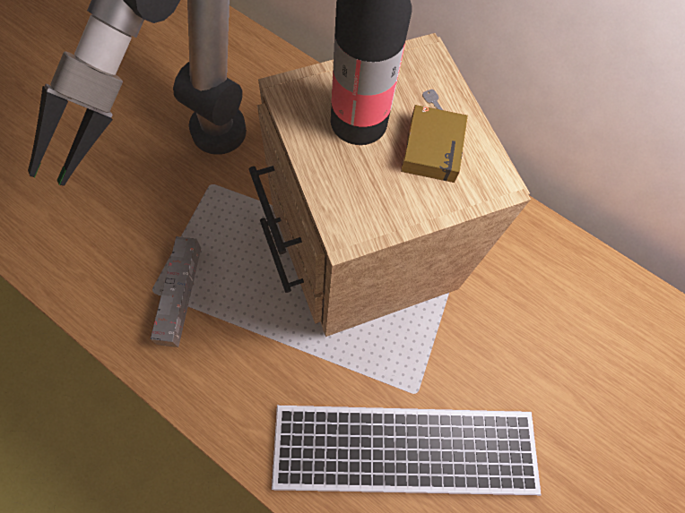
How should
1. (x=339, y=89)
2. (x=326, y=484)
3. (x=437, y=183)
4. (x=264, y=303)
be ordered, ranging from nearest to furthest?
(x=339, y=89) < (x=437, y=183) < (x=326, y=484) < (x=264, y=303)

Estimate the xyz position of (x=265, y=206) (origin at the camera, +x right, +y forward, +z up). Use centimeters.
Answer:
(-10.8, 73.4, 7.1)

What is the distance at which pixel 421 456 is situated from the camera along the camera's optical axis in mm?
857

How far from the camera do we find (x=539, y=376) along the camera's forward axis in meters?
0.934

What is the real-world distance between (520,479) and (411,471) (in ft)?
0.580

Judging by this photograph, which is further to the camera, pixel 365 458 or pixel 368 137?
pixel 365 458

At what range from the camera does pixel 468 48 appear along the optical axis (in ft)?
3.139

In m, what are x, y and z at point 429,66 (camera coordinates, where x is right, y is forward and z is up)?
(0.122, 0.732, 0.267)

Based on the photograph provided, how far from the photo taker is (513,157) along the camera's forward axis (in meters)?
1.101

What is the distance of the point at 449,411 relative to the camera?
889mm

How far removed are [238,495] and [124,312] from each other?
0.833 metres

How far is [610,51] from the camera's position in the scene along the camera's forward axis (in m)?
0.793

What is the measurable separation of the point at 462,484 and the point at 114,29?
0.842 m

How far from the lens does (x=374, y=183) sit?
65.7 cm

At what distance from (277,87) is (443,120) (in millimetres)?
227

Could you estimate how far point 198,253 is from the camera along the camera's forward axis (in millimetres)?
976
